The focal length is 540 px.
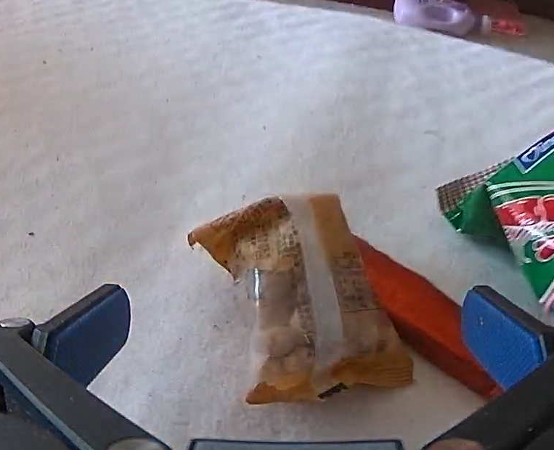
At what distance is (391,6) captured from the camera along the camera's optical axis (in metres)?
1.72

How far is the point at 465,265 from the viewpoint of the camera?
23.4cm

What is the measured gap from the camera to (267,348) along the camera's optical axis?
0.17m

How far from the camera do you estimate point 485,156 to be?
300 mm

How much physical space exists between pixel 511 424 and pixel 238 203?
196 millimetres

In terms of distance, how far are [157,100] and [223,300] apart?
156 millimetres

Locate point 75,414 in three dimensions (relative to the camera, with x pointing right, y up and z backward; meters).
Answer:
(-0.029, -0.028, -0.071)

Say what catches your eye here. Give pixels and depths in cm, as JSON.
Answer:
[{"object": "tan nut packet", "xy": [310, 302], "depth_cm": 16.9}, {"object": "orange bar", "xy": [419, 313], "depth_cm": 20.0}, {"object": "purple bottle", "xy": [433, 9], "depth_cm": 157.1}, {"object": "white cloth table", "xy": [81, 146], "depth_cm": 27.5}]

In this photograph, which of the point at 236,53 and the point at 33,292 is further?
the point at 236,53

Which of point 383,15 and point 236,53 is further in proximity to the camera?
point 383,15

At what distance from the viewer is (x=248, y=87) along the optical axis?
33.3 centimetres

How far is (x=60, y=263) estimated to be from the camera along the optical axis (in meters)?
0.21

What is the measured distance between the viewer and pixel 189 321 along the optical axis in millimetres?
201

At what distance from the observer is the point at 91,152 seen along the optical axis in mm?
272

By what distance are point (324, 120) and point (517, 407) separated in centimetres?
25.7

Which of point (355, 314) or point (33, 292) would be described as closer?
point (355, 314)

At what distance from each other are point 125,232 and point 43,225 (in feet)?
0.13

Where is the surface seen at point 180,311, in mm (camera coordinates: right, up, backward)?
(-37, -34, -204)
